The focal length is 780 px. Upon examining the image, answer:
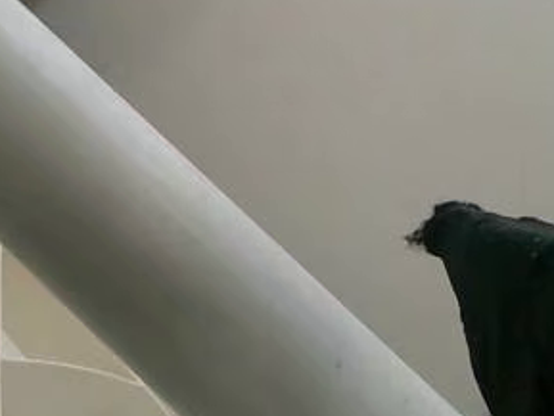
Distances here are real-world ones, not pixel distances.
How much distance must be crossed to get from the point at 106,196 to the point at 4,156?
1.4 cm

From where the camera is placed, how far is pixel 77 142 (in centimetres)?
9.7

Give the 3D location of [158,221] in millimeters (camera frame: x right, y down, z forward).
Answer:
(-15, 2, 97)

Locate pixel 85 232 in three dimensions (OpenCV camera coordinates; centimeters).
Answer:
(-2.4, 0.3, 9.5)

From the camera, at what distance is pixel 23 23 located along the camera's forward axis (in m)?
0.101

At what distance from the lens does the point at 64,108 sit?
9.8cm

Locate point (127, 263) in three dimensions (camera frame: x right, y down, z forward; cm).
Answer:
(-1.8, 0.7, 9.5)

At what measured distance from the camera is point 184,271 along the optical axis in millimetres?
97

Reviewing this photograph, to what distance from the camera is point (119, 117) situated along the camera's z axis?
0.102 meters

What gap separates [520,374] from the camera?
8.9 cm

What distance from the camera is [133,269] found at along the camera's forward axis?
9.5 cm

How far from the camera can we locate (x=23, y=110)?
9.6cm

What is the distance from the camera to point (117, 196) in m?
0.097
